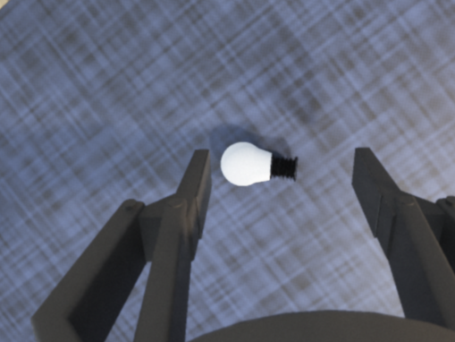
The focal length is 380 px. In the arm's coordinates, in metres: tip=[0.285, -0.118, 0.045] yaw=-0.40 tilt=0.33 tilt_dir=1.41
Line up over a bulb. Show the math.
Bulb: pixel (255, 165)
Spot straight below the gripper: (283, 151)
Gap right in the picture ≈ -0.015 m
Gap up in the picture ≈ -0.004 m
Picture right, in the arm's axes = (cos(yaw), sin(yaw)) = (cos(-0.40), sin(-0.40)) = (0.921, -0.389)
Picture up, in the arm's axes = (-sin(yaw), cos(yaw)) = (0.389, 0.921)
Move = gap right · picture right + gap up · picture up = -0.015 · (0.921, -0.389) + (-0.004) · (0.389, 0.921) = (-0.015, 0.002) m
New position = tip + move = (0.285, -0.118) + (-0.015, 0.002) = (0.270, -0.116) m
Distance to move = √((-0.015)² + 0.002²) = 0.015 m
Lined up before moving (within 0.02 m)? 0.015 < 0.02, so yes
